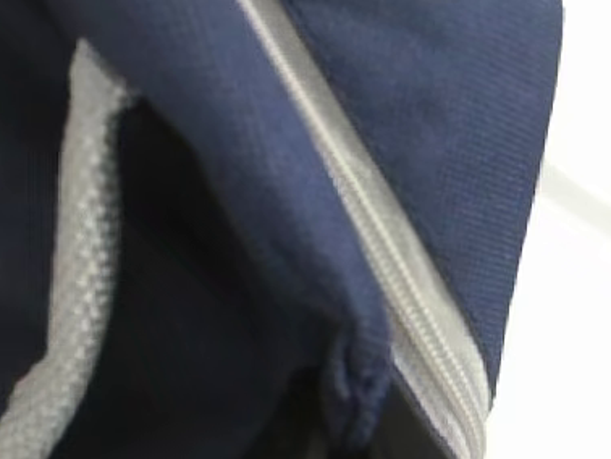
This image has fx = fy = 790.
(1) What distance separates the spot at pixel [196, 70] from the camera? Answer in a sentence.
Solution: In camera coordinates, the spot at pixel [196, 70] has a depth of 115 mm.
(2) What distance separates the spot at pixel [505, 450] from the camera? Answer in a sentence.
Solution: In camera coordinates, the spot at pixel [505, 450] has a depth of 364 mm.
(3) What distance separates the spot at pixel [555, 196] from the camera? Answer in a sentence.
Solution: In camera coordinates, the spot at pixel [555, 196] has a depth of 494 mm.
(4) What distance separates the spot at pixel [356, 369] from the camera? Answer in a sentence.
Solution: In camera coordinates, the spot at pixel [356, 369] has a depth of 108 mm.
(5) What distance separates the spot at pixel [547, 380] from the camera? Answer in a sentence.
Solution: In camera coordinates, the spot at pixel [547, 380] has a depth of 401 mm.
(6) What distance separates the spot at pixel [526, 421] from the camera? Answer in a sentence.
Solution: In camera coordinates, the spot at pixel [526, 421] has a depth of 379 mm.
